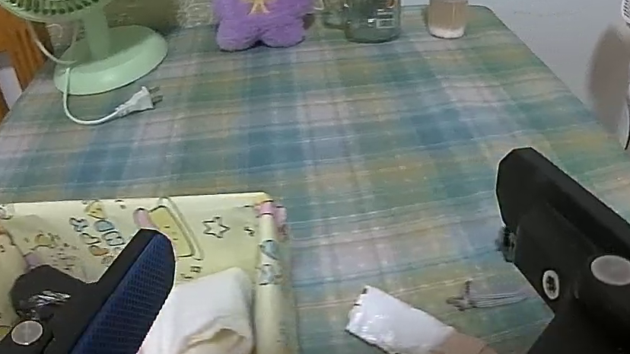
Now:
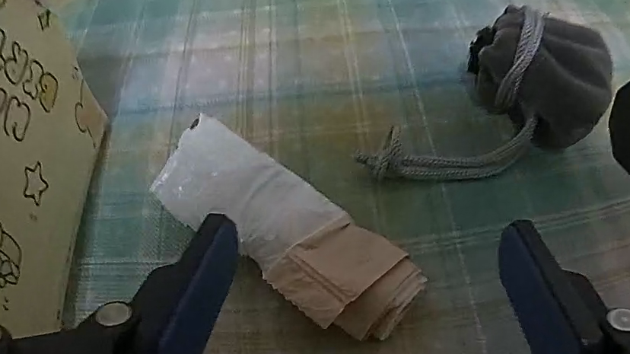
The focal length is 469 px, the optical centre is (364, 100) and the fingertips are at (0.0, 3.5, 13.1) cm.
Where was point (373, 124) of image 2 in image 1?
[454, 281]
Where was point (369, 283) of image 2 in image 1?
out of view
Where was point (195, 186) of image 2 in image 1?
[374, 325]
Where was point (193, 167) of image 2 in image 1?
[371, 315]
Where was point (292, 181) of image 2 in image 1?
[424, 316]
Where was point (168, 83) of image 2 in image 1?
[325, 265]
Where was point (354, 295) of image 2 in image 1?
out of view
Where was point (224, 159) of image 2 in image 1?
[386, 309]
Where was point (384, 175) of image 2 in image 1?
[467, 307]
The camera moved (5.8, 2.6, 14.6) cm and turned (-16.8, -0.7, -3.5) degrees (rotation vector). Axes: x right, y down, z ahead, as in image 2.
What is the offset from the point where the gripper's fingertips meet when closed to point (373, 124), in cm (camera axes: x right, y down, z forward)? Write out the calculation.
Same point in image 1: (454, 281)
Lens distortion: too large to triangulate
Depth by eye ≈ 18.3 cm
Right of the camera = (x - centre x) * depth / focal length = (373 - 364) * 18.3 / 469 = 0.4 cm
Down from the camera = (y - centre y) * depth / focal length = (124 - 100) * 18.3 / 469 = 0.9 cm
Offset = (right, down, depth) - fingertips = (0.4, 0.9, 18.3) - (0.0, 3.5, 13.1) = (0.4, -2.6, 5.2) cm
Between the fingers? no
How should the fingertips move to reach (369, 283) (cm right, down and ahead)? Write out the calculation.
Same point in image 1: out of view, so can't triangulate
Depth by eye ≈ 12.6 cm
Right of the camera ≈ 0.1 cm
Down from the camera ≈ 5.2 cm
Offset = (right, down, depth) - fingertips = (0.1, 5.2, 12.6) - (0.0, 3.5, 13.1) = (0.1, 1.7, -0.5) cm
Between the fingers? maybe
